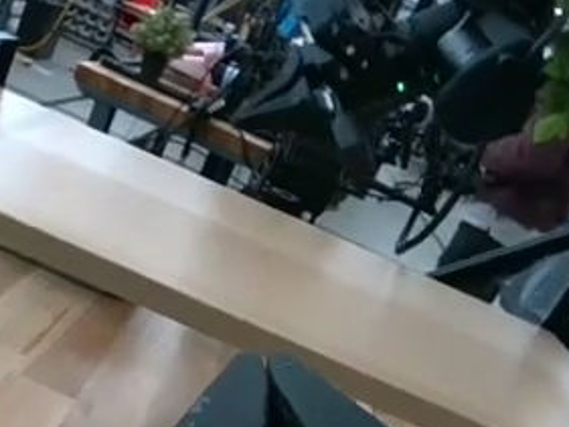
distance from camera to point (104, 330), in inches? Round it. 19 inches from the camera.
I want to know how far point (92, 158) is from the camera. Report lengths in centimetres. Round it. The depth is 37 centimetres.
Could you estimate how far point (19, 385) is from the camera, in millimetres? 386 millimetres from the camera.
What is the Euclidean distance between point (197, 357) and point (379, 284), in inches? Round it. Around 8 inches, point to point.
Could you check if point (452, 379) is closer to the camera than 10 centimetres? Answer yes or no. no
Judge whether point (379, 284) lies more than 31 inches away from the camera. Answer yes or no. no
